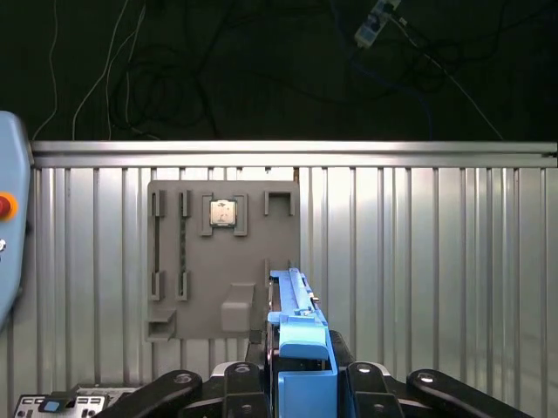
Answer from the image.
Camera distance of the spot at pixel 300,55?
About 131.7 centimeters
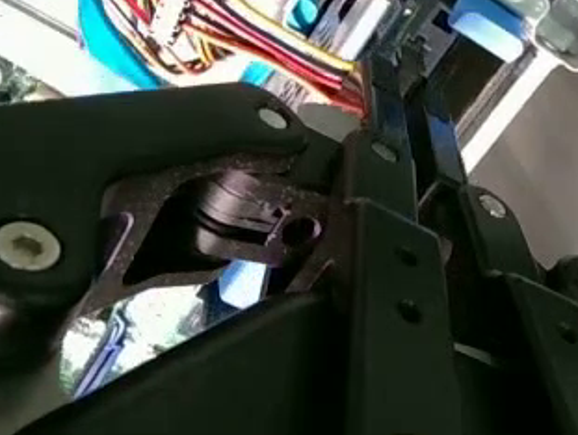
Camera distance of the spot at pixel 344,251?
About 9.4 centimeters
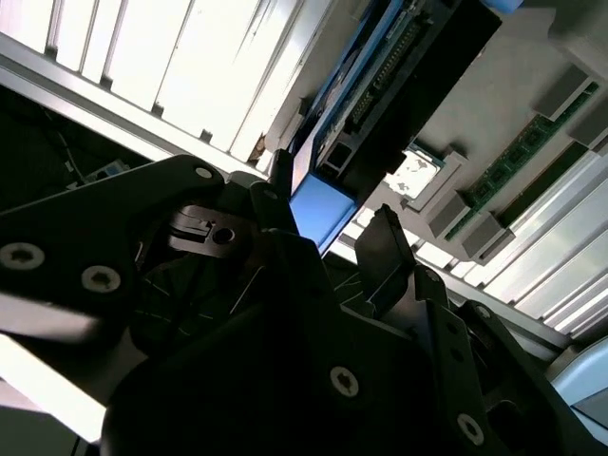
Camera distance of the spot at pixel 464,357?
About 8.6 centimeters
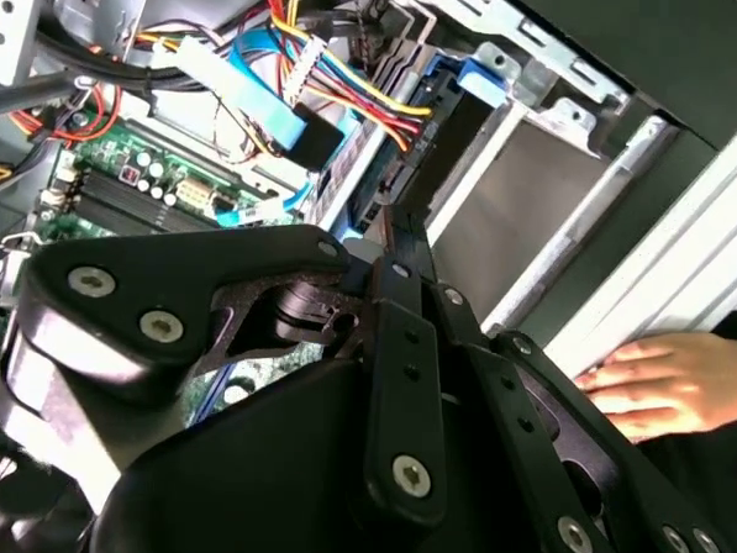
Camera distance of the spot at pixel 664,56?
About 15.5 centimeters
